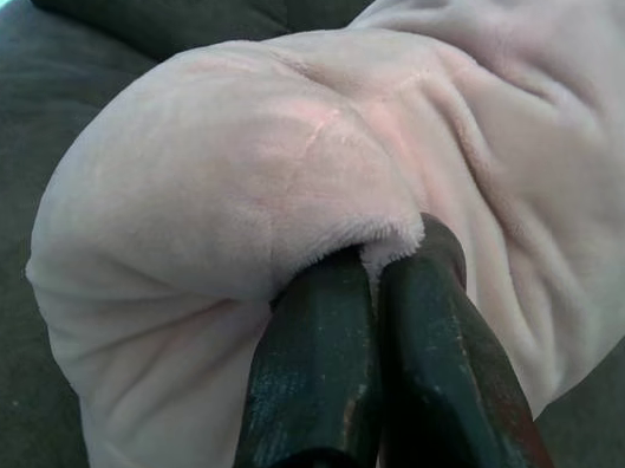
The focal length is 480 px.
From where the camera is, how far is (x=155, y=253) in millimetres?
83

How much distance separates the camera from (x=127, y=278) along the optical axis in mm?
96

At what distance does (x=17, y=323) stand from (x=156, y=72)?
0.803 ft

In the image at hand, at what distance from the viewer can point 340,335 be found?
0.061m

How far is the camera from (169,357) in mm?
117

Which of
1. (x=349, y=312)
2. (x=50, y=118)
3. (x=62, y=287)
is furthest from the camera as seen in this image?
(x=50, y=118)

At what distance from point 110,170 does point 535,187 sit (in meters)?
0.100

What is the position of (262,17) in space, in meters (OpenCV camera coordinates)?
(-0.056, -0.243, 0.525)

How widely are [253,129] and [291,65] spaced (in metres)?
0.049

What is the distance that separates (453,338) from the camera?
0.061m

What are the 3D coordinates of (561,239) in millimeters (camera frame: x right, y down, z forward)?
(66, 1, 124)

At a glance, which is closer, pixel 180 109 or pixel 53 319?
pixel 180 109

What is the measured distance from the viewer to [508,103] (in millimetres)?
122

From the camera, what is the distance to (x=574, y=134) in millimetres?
120

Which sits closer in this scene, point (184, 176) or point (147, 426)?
point (184, 176)

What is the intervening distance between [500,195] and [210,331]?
0.079m

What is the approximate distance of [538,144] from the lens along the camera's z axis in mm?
120

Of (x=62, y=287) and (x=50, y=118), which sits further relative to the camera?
(x=50, y=118)

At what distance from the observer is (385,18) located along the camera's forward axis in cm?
15.7

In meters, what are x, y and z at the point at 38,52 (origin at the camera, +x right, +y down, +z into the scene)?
(-0.269, -0.178, 0.467)

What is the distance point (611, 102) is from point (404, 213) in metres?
0.088

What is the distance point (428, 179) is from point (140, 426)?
9.5 cm

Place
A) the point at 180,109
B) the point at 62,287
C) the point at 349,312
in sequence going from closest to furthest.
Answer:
the point at 349,312 → the point at 180,109 → the point at 62,287
